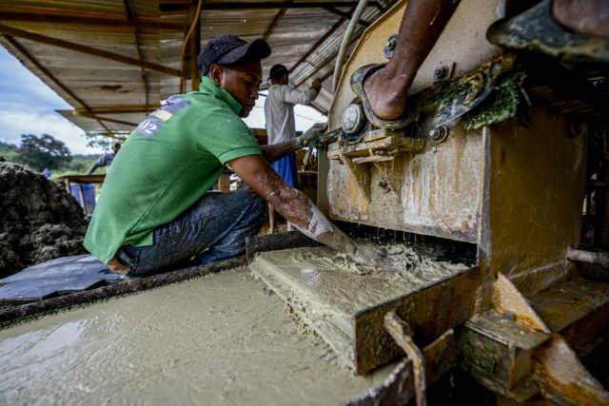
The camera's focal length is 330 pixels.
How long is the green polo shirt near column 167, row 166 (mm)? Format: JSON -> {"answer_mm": 665}
